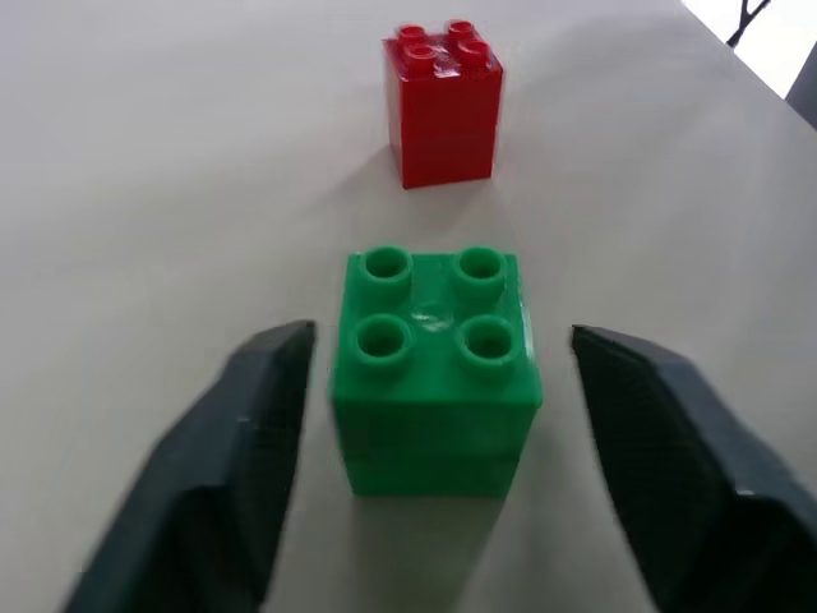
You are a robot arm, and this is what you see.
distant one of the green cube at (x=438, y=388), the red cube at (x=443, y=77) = red cube
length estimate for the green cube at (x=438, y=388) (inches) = 1.8
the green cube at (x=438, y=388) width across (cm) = 3.2
